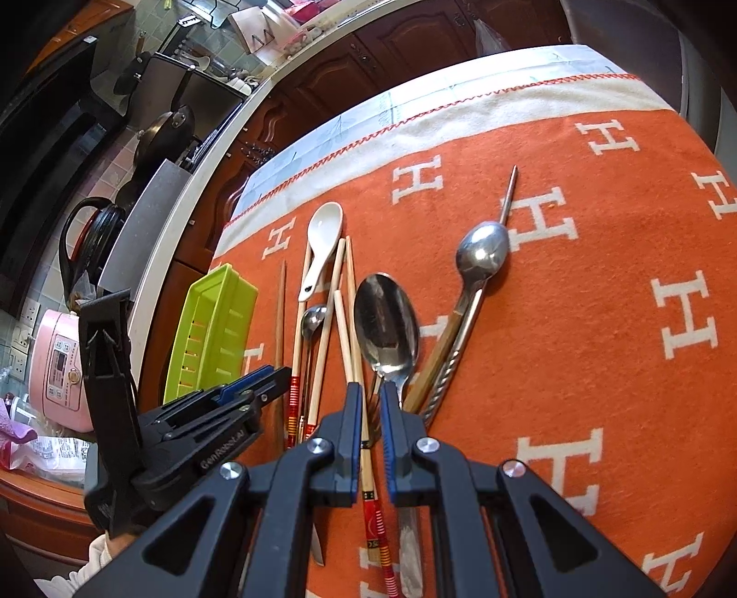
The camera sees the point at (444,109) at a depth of 23.1 centimetres.
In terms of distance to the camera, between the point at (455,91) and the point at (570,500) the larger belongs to the point at (455,91).
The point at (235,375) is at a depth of 25.6 centimetres.
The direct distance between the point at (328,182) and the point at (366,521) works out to 31.7 centimetres.
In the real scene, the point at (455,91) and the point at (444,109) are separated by 5.2 centimetres, point to point.
